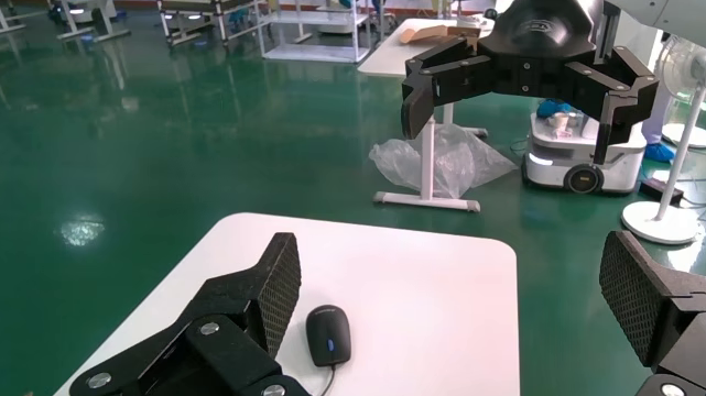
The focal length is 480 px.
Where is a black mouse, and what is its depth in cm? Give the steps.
Pixel: (327, 334)
Edge pixels: (306, 336), (349, 336)
Size in pixels = 349 - 306 = 43 px
Real size ~ 5.7 cm
Distance from the camera = focal length * real size / size in pixels = 480 * 5.7 / 43 = 63.6 cm
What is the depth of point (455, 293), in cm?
78.5
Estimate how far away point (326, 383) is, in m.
0.629
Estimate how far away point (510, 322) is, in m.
0.731
